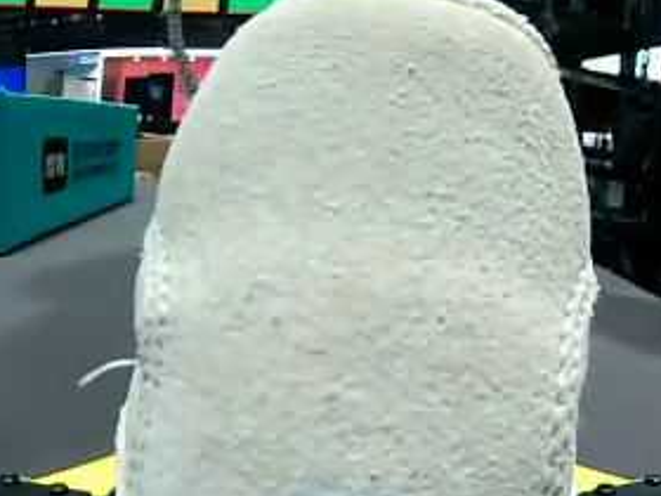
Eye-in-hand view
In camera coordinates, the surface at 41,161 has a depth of 42 centimeters.
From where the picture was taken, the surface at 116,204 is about 65 centimeters away.
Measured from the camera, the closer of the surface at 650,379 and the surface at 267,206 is the surface at 267,206.
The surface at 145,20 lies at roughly 471 centimeters from the camera.
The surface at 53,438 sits 15 centimeters from the camera.
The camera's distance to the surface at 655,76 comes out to 239 centimeters.
